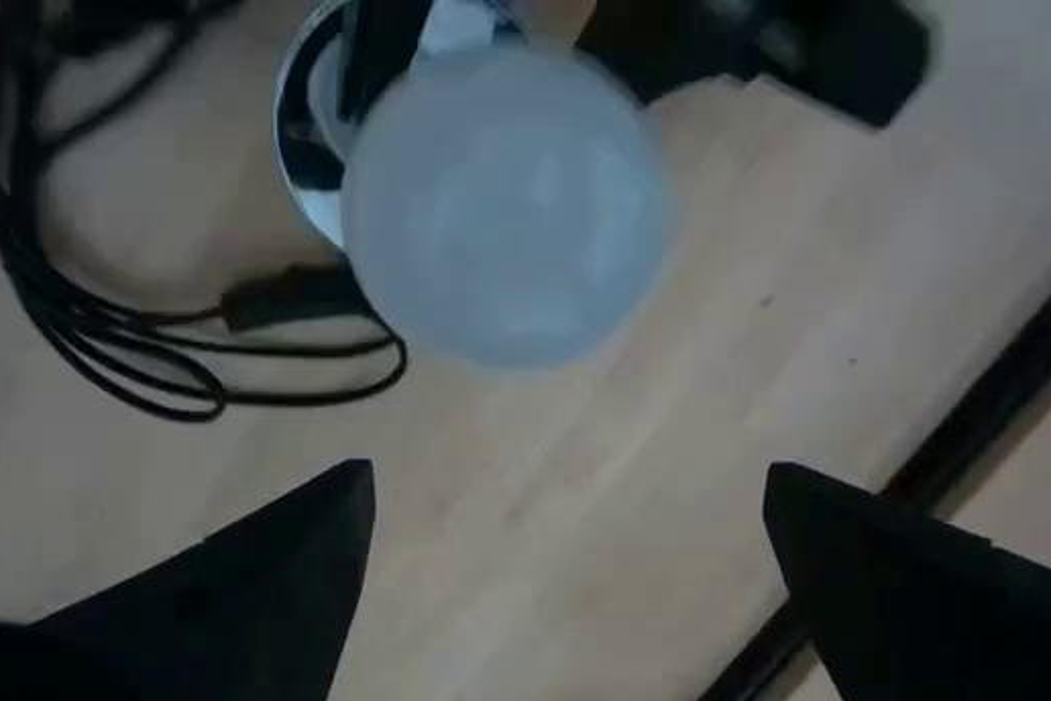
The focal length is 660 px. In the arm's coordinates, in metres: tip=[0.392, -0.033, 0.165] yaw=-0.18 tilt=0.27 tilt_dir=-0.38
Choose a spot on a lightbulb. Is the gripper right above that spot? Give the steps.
Lightbulb: pixel (506, 202)
Spot straight below the gripper: (413, 245)
Offset right in the picture ≈ -0.003 m
Offset up in the picture ≈ 0.041 m
Picture right, in the arm's axes = (cos(yaw), sin(yaw)) = (cos(-0.18), sin(-0.18)) = (0.984, -0.179)
Picture up, in the arm's axes = (-sin(yaw), cos(yaw)) = (0.179, 0.984)
Move = offset right × picture right + offset up × picture up = -0.003 × (0.984, -0.179) + 0.041 × (0.179, 0.984) = (0.004, 0.041) m
Goal = tip + move = (0.392, -0.033) + (0.004, 0.041) = (0.396, 0.008) m
Distance to move = √(0.004² + 0.041²) = 0.041 m
Lined up (within 0.02 m)? 0.041 ≥ 0.02, so no
